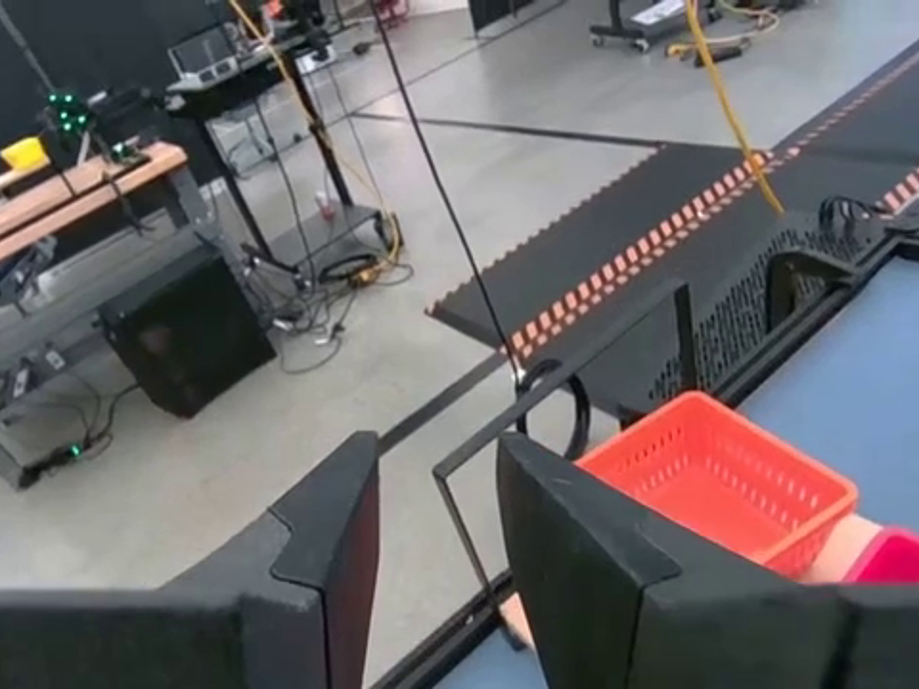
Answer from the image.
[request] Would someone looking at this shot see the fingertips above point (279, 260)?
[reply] no
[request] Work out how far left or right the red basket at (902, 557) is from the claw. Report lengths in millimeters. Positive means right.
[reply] +234
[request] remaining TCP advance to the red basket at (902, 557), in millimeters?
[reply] 143
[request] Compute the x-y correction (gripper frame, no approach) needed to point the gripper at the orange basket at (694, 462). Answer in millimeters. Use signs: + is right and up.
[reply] [+192, -153]
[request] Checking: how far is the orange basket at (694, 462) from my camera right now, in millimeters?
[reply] 407
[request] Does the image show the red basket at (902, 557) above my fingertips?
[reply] no
